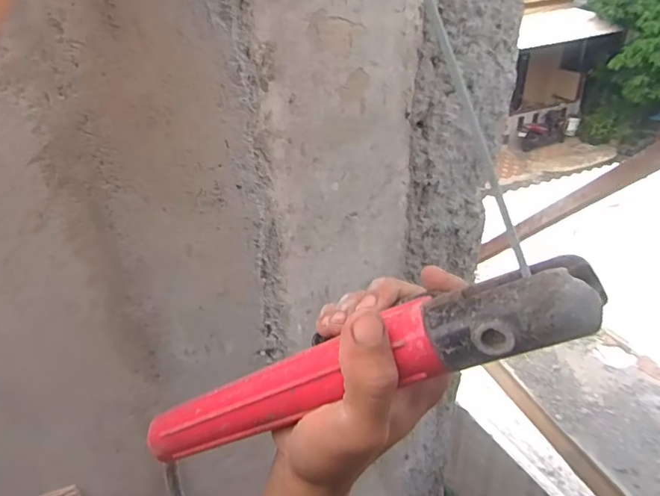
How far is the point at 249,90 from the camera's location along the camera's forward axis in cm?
48.9

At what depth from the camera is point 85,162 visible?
1.469 ft

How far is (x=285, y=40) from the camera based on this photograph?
0.499m

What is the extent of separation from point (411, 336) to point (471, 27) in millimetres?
643

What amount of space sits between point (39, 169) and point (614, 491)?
125.4 centimetres

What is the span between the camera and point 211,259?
55.5 cm

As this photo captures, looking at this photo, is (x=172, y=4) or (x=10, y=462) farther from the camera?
(x=10, y=462)

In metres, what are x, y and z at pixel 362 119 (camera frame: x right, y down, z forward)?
(0.038, -0.170, 0.631)

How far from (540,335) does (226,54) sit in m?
0.395

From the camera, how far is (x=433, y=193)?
830 millimetres

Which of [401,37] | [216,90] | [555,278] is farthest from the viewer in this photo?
[401,37]

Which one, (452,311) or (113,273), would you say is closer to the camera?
(452,311)

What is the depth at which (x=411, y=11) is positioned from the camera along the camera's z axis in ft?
2.062

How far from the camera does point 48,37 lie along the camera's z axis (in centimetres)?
38.8

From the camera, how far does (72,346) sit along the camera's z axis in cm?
52.6

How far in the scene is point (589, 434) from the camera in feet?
3.914

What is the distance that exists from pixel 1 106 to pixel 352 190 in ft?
1.436

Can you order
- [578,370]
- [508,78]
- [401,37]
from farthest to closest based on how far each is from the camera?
[578,370]
[508,78]
[401,37]

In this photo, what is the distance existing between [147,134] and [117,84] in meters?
0.056

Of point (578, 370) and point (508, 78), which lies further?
point (578, 370)

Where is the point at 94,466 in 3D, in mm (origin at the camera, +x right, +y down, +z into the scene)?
(-343, 317, 638)

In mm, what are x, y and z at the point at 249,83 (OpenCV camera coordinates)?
(-87, -174, 488)

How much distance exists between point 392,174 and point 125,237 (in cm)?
40.5
